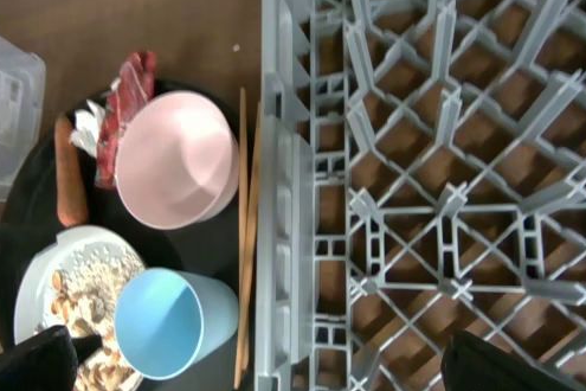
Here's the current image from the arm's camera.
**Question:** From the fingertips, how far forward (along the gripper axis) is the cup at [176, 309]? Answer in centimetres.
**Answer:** 18.4

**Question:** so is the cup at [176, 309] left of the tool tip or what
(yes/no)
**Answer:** Yes

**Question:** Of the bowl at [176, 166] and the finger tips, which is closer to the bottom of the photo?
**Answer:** The finger tips

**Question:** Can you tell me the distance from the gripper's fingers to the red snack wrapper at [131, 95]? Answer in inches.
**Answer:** 13.3

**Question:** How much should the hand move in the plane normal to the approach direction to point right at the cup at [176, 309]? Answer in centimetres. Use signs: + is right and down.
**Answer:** -6.5, 14.0

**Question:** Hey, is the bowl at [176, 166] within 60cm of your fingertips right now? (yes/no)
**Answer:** Yes

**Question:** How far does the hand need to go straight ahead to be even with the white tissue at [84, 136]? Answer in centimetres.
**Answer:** 33.5

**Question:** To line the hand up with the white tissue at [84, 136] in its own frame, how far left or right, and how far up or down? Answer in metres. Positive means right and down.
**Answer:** -0.185, 0.031

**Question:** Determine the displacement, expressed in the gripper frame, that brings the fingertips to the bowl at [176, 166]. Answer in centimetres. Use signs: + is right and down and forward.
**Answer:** -7.8, 5.1, 29.3

